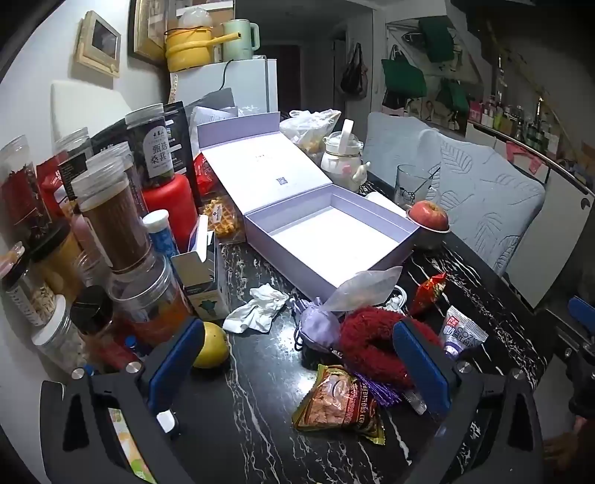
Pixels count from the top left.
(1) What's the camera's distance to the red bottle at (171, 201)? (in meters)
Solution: 0.278 m or so.
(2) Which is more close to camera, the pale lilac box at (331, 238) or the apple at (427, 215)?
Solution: The apple is nearer the lens.
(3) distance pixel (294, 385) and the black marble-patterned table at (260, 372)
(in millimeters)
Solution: Somewhere around 42 mm.
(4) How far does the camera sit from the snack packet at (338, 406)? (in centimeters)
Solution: Maybe 16.4 cm.
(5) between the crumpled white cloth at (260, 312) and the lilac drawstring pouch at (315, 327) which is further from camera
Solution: The crumpled white cloth, by depth.
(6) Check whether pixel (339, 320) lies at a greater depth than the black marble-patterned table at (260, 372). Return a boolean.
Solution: true
